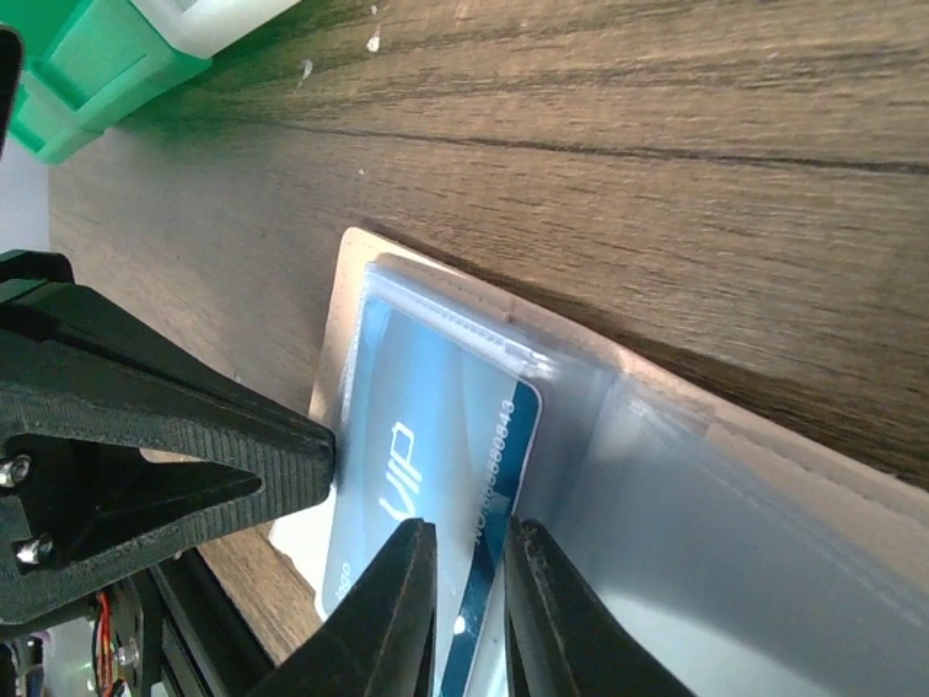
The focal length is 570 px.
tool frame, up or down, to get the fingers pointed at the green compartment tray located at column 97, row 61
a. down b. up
b

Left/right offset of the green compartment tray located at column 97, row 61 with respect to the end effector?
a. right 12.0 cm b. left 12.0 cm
b

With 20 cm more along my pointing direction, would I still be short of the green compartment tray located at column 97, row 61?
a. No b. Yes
a

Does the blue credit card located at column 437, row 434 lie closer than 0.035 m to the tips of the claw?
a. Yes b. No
a

